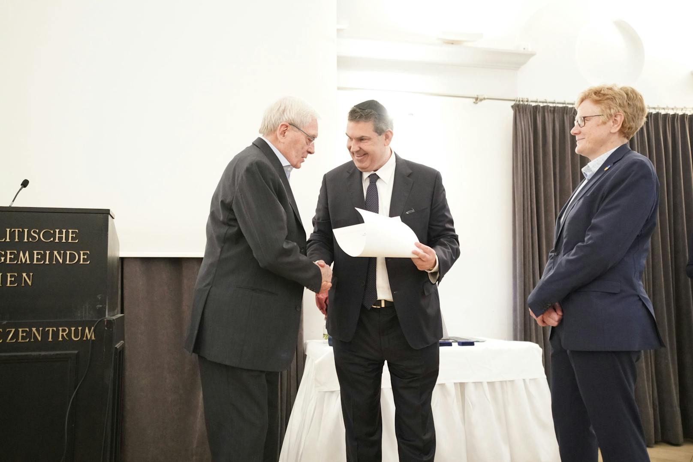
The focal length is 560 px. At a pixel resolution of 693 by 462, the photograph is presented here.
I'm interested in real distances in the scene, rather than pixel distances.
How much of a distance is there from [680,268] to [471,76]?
2204mm

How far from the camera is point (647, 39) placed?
464cm

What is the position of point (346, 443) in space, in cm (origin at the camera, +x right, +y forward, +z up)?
(0, 216, -82)

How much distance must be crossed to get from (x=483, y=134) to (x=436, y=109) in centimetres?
41

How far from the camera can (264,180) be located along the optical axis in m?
1.91

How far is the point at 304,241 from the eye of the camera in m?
2.10

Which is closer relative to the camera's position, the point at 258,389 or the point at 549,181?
the point at 258,389

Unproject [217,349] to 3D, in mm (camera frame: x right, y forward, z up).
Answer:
(-435, 1877, -399)

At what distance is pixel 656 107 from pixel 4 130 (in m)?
4.73

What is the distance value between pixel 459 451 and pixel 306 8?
111 inches

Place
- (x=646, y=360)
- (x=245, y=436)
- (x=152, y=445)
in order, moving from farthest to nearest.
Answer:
1. (x=646, y=360)
2. (x=152, y=445)
3. (x=245, y=436)

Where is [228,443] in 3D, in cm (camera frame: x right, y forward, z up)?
(-39, 186, -71)

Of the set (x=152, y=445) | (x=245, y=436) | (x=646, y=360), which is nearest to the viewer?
(x=245, y=436)

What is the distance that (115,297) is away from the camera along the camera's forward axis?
228 centimetres

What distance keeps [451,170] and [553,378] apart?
2.41 metres

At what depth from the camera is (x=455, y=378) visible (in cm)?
297

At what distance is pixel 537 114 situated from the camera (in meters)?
4.29

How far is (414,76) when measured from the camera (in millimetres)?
4223

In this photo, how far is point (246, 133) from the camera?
3537 mm

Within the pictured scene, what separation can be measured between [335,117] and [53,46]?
176 cm

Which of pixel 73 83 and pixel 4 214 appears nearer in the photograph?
pixel 4 214

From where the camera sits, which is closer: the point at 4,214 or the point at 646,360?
the point at 4,214

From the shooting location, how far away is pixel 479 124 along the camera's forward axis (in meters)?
4.32
